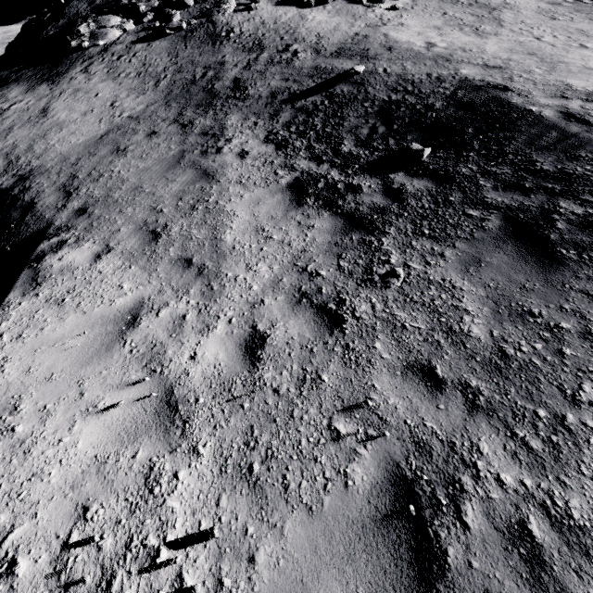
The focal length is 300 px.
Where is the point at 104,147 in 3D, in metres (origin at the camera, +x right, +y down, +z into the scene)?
(-6.14, -4.75, 9.48)

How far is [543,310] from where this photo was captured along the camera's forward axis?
10.9 feet

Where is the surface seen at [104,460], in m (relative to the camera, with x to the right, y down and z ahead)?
(-1.82, 1.55, 2.80)

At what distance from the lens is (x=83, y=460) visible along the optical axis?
2805 millimetres

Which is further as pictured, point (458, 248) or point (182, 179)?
point (182, 179)

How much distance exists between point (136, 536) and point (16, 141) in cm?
1390

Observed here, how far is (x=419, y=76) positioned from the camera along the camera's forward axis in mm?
9078

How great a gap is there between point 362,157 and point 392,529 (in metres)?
7.05

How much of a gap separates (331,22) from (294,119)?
9.59m

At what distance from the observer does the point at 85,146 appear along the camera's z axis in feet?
32.1

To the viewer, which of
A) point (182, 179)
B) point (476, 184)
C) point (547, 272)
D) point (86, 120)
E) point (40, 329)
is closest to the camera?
point (547, 272)

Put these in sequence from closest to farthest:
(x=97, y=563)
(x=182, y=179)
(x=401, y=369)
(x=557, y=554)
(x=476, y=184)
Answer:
(x=557, y=554), (x=97, y=563), (x=401, y=369), (x=476, y=184), (x=182, y=179)

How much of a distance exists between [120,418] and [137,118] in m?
11.5

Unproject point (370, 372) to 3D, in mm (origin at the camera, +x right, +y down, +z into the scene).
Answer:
(798, 818, 3211)

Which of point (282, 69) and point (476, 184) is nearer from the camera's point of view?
point (476, 184)

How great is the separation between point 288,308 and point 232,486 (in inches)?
85.6

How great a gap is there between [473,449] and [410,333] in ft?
4.27

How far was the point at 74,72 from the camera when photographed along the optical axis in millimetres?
13633

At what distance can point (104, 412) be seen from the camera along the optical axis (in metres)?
3.15

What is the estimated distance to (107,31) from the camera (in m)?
15.4

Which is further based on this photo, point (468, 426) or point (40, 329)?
point (40, 329)

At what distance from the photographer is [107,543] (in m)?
2.35

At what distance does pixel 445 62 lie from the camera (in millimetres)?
9516
